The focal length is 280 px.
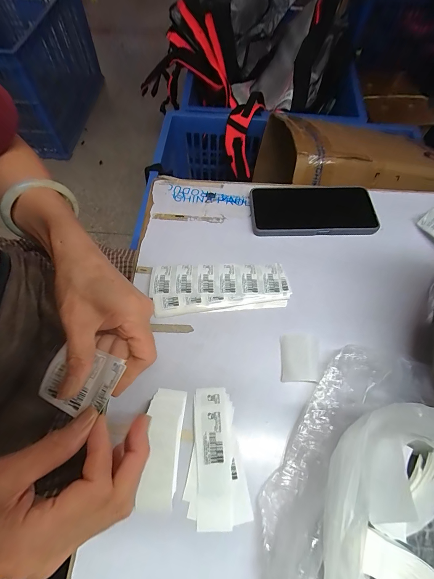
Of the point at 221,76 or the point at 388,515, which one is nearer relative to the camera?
the point at 388,515

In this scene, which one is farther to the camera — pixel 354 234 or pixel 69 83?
pixel 69 83

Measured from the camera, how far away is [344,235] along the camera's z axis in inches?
14.72

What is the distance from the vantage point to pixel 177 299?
32.1 cm

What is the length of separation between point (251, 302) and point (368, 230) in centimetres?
18.9

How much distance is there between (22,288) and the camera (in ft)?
1.171

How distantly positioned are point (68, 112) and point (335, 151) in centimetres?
179.5

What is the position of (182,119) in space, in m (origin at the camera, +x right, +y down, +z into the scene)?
(-0.119, -0.577, 0.961)

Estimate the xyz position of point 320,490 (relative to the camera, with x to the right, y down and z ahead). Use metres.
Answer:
(0.088, 0.171, 0.240)

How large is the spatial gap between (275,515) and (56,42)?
88.46 inches

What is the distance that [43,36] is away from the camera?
1.538 meters

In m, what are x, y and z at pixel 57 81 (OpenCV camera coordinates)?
(-0.940, -1.228, 1.662)

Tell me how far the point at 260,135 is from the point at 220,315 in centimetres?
80.7

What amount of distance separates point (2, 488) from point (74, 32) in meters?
2.127

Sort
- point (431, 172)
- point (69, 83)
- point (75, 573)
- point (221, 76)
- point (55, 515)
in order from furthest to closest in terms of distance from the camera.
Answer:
point (69, 83)
point (221, 76)
point (431, 172)
point (75, 573)
point (55, 515)

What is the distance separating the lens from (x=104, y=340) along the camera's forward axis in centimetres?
24.1

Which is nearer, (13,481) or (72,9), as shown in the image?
(13,481)

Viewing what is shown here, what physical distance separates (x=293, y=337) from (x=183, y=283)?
138 mm

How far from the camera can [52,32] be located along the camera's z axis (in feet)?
5.017

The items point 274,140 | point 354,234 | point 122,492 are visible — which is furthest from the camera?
point 274,140

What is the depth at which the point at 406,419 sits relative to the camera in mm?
190

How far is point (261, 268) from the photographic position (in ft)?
1.114

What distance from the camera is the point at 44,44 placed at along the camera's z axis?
1579mm
